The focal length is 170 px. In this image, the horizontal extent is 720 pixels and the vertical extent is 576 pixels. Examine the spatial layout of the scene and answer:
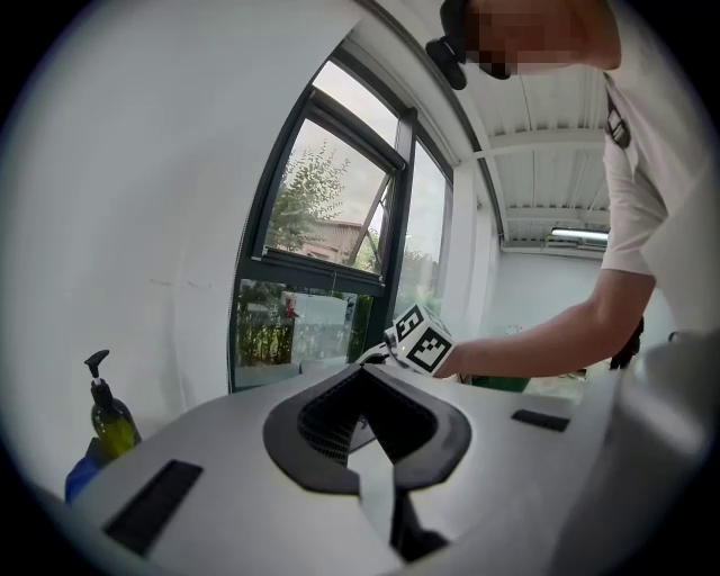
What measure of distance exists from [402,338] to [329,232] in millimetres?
683

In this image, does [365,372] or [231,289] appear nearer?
[365,372]

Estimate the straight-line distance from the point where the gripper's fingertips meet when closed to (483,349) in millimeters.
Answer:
220

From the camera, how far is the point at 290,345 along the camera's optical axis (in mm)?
847

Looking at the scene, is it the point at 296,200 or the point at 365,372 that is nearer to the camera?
the point at 365,372

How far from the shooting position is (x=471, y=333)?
2.06 meters

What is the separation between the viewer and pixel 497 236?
306.2 centimetres

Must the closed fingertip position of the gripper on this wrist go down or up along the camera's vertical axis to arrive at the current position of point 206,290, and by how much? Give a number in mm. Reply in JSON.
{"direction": "up", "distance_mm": 41}

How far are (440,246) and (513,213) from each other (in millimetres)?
2149

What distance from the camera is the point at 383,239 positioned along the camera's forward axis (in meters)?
0.98

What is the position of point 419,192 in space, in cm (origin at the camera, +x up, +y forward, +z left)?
(82.7, 138.8, -51.8)

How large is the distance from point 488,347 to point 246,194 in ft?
1.66

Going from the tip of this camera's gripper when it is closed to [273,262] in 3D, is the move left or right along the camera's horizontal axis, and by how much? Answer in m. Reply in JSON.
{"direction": "left", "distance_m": 0.316}

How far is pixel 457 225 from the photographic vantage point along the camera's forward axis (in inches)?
57.19

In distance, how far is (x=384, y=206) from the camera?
100.1cm

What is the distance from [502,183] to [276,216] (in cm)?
300.7

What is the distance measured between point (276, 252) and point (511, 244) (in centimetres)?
472.7

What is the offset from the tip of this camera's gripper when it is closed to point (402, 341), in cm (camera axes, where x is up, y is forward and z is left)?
(-2.6, 11.4, -4.8)

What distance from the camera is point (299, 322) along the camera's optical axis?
0.86m

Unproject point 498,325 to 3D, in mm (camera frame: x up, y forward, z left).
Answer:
(-957, 3203, -3132)

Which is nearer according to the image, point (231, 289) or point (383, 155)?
point (231, 289)

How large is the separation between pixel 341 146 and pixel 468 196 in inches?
52.27

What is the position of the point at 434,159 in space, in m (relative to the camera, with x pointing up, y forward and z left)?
(1.278, 1.425, -0.745)

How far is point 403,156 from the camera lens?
3.253 feet

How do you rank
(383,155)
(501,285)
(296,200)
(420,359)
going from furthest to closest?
(501,285) → (383,155) → (296,200) → (420,359)

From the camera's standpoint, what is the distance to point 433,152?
135.8cm

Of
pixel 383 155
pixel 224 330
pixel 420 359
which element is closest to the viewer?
pixel 420 359
